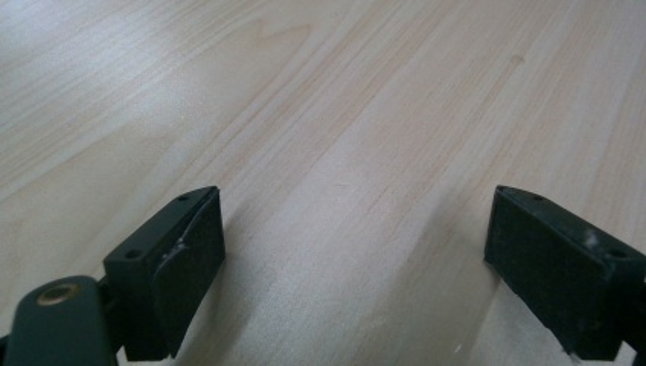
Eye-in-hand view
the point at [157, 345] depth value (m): 0.062
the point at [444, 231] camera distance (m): 0.108
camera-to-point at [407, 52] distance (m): 0.148
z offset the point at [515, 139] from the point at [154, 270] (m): 0.064
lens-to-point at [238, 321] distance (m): 0.095
